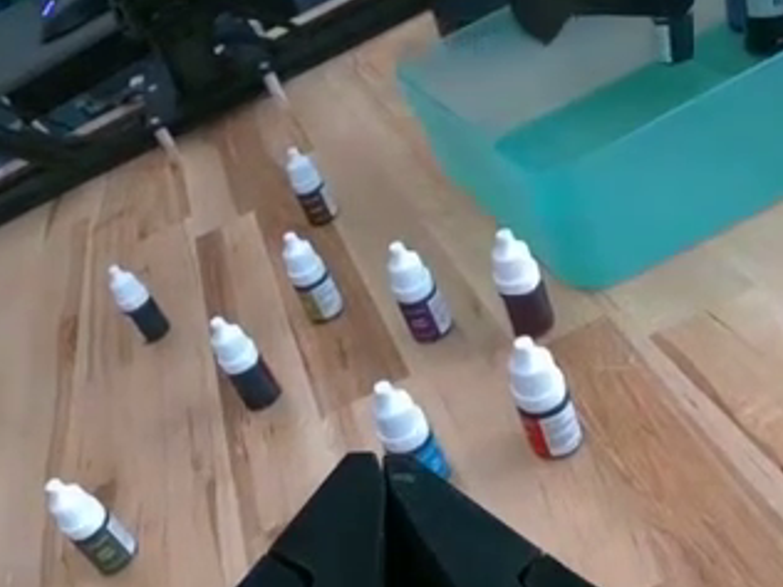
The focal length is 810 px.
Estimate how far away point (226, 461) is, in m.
0.359
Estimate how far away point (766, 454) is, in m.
0.256
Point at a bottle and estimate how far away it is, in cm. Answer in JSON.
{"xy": [306, 268], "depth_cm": 39.5}
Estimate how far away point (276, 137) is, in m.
0.632
